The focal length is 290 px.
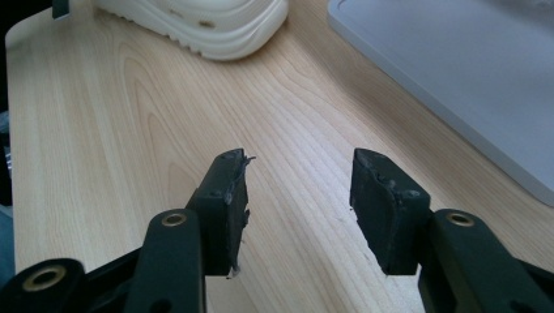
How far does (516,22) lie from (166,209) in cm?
29.8

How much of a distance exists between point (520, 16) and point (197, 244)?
11.45 inches

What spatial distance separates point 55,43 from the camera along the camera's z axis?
0.324 metres

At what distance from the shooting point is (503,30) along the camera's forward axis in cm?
21.6

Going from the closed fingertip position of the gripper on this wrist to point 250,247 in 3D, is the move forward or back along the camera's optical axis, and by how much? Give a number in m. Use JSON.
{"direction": "forward", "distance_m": 0.065}

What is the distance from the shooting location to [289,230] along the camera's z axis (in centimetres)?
17.9

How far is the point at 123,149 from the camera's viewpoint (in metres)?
0.232

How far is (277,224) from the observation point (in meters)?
0.181

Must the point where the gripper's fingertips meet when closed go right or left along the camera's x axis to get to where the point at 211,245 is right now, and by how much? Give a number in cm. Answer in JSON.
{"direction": "left", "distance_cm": 2.6}

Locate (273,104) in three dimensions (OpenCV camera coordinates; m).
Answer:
(-0.002, -0.041, 0.229)

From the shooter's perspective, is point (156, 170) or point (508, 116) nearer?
point (508, 116)

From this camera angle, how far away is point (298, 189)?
19.1 cm

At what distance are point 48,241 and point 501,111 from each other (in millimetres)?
324

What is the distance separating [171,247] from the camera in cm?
6.1

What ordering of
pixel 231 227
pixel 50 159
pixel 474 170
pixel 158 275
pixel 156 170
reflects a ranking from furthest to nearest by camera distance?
pixel 50 159, pixel 156 170, pixel 474 170, pixel 231 227, pixel 158 275

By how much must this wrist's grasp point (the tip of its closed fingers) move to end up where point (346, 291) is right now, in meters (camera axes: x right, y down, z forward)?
(0.030, 0.069, 0.044)

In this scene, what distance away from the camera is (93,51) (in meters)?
0.304

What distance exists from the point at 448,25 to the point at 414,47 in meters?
0.037

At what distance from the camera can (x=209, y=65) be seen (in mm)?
263

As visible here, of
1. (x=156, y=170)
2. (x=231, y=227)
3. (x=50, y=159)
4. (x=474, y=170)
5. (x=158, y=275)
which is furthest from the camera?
(x=50, y=159)

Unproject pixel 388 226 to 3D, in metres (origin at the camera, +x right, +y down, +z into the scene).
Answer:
(0.030, 0.019, 0.076)

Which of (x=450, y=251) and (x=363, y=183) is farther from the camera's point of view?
(x=363, y=183)

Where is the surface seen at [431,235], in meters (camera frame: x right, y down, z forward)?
(0.038, 0.019, 0.068)

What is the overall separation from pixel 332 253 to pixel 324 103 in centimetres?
11.2

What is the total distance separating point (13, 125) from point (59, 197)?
0.113 m

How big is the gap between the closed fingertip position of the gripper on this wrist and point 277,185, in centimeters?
8.4

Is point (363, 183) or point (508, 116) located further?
point (508, 116)
